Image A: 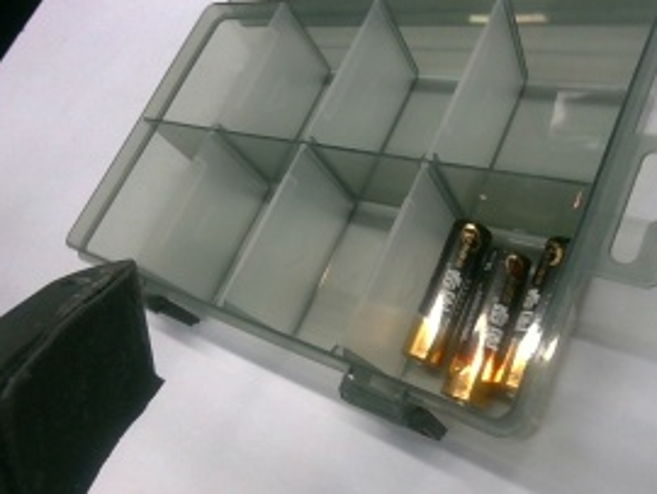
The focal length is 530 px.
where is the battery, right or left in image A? right
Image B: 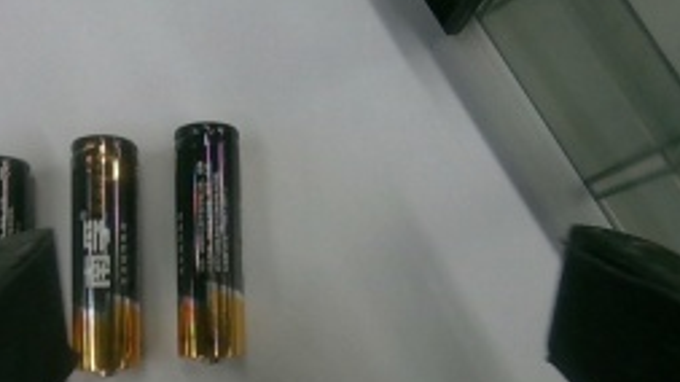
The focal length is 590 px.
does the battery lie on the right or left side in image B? left
